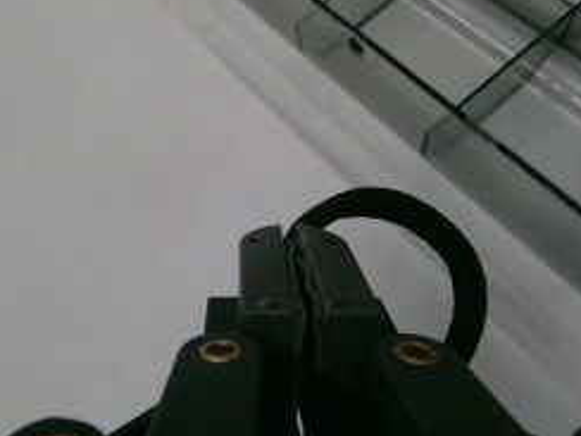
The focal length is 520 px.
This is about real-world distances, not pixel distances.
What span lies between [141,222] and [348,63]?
9.1 cm

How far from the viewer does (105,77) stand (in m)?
0.21

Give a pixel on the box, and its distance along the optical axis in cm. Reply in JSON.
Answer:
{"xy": [565, 96], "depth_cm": 18.0}

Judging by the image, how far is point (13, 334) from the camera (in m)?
0.18

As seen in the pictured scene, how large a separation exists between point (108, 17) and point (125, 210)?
9.5 cm

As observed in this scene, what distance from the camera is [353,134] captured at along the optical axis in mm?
187

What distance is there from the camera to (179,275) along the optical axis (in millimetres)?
177

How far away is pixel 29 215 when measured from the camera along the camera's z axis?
0.19 metres

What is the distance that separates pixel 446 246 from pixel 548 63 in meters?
0.12

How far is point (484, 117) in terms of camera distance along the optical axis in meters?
0.18

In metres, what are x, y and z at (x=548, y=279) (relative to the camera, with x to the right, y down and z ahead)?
(0.076, 0.019, 0.162)

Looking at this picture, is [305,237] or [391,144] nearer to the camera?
[305,237]

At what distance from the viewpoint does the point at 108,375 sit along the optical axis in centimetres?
16.8

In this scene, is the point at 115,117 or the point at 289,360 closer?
the point at 289,360

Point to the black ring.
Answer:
(470,270)

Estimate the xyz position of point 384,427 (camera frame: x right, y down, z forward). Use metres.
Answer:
(0.011, 0.025, 0.062)

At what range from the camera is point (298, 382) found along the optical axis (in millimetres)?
76

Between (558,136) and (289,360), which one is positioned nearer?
(289,360)

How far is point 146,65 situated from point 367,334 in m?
0.17
